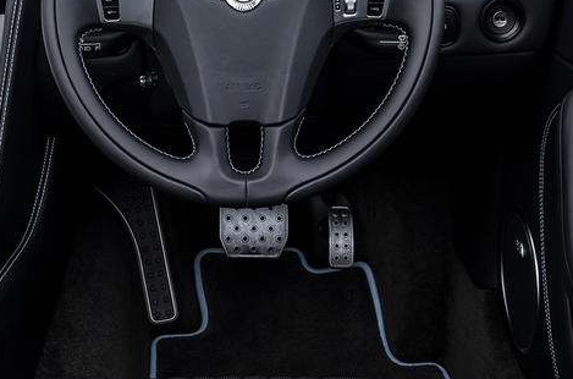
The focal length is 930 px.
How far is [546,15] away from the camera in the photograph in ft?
5.96

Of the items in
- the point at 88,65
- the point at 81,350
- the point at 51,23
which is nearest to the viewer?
the point at 51,23

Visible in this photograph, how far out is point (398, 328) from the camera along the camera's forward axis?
225 cm

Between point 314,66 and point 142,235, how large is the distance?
1.01 meters

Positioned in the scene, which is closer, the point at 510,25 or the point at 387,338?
the point at 510,25

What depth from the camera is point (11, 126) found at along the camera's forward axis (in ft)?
5.08

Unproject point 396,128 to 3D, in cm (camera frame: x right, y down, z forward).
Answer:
(15, -8, 130)

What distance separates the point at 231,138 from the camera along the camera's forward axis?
1.89m

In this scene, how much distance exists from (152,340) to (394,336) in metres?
0.57

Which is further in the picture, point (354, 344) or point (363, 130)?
point (354, 344)

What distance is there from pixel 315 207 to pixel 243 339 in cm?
36

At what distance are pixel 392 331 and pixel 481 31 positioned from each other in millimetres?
777

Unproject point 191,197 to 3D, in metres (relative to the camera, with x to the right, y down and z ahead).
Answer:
(-0.13, 0.01, 1.28)

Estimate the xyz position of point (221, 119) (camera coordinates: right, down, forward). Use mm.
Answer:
(-90, -98, 1289)

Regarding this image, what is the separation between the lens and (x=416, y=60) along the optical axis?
129cm

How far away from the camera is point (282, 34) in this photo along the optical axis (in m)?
1.29

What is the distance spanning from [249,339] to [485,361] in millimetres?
535

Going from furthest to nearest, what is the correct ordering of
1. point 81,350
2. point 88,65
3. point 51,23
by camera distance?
point 81,350
point 88,65
point 51,23

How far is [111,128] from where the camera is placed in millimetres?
1265

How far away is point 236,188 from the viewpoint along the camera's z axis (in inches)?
50.4

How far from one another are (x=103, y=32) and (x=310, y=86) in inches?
17.9

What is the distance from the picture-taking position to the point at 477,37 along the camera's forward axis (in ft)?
5.97
